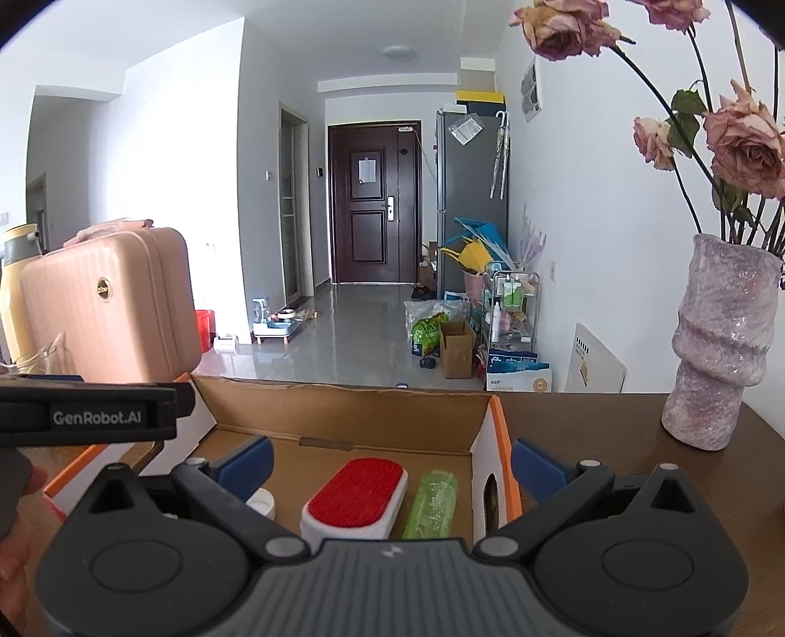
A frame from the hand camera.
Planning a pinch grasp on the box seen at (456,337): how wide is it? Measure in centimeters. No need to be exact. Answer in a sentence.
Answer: The true width of the box seen at (456,337) is 19 centimeters.
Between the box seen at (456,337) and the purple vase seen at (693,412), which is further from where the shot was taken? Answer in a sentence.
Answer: Measured from the camera, the farther of the purple vase seen at (693,412) and the box seen at (456,337) is the box.
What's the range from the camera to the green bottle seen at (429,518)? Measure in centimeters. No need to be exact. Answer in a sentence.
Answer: The green bottle seen at (429,518) is at a depth of 24 centimeters.
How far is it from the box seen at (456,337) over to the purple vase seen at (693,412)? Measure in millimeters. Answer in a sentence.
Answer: The distance of the box seen at (456,337) from the purple vase seen at (693,412) is about 1798 millimeters.
